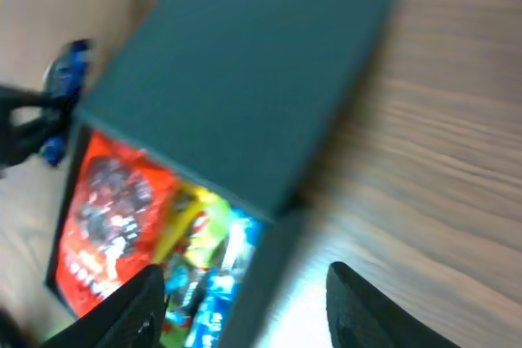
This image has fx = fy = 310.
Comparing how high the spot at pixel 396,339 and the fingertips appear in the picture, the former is lower.
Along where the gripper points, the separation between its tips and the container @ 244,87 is 15.7 cm.
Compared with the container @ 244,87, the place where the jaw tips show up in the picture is lower.
